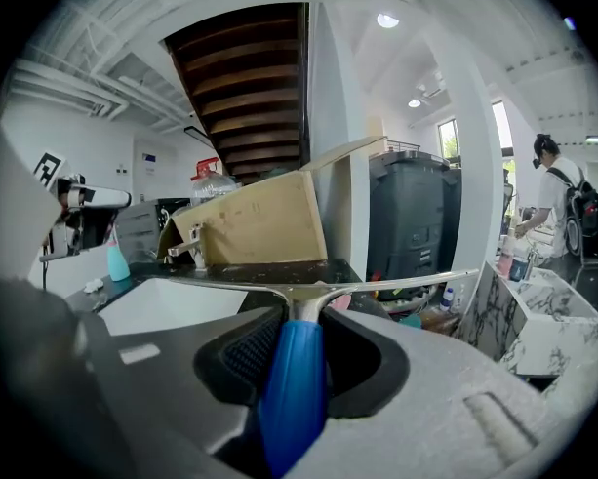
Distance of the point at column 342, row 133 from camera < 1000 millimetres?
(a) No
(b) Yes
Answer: b
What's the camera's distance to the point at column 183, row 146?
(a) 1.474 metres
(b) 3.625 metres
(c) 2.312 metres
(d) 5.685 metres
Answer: c
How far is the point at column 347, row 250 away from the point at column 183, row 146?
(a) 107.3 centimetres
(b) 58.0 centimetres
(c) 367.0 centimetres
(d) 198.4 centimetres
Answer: c
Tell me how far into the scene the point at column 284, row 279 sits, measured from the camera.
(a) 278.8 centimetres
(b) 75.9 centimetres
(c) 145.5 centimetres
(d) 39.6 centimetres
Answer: d
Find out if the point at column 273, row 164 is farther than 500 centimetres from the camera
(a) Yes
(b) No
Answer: b
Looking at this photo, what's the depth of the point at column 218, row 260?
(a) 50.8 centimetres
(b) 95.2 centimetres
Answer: a
